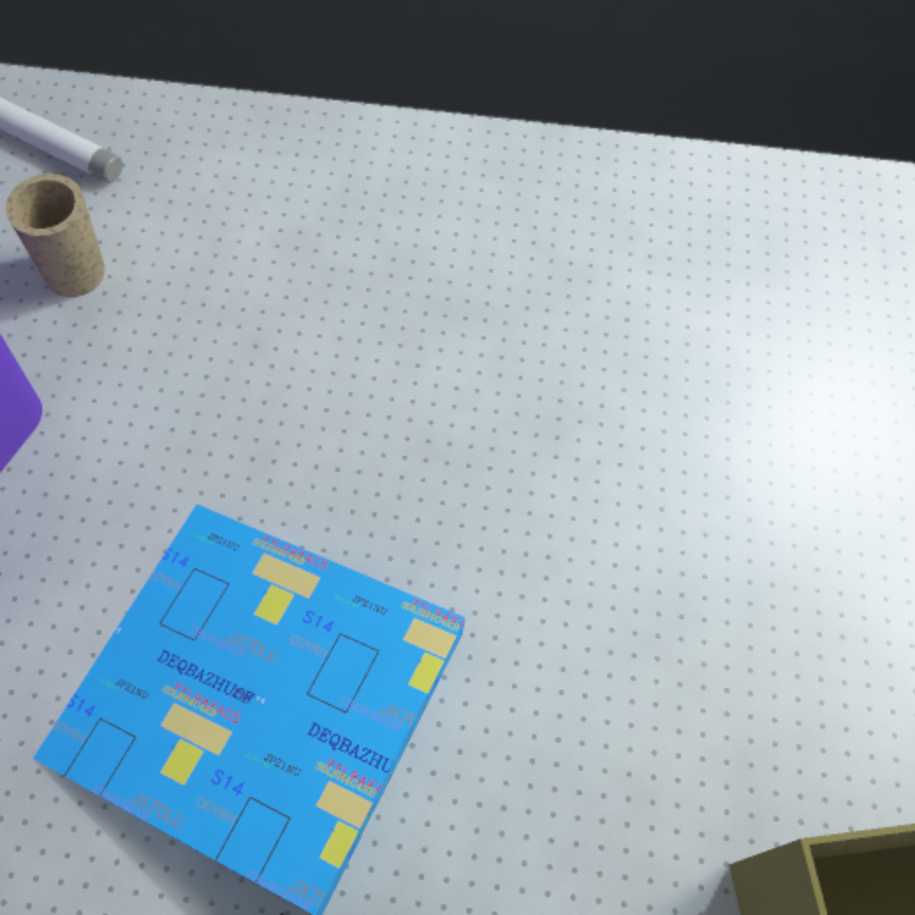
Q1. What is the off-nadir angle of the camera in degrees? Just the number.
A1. 25

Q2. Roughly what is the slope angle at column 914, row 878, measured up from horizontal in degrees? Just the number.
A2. 0

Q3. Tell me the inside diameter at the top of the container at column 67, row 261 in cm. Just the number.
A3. 2.7

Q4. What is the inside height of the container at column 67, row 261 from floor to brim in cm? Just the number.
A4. 4.9

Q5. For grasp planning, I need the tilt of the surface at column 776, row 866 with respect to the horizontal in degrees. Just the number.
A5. 90

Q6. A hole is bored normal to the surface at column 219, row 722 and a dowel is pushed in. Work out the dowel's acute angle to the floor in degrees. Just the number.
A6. 79

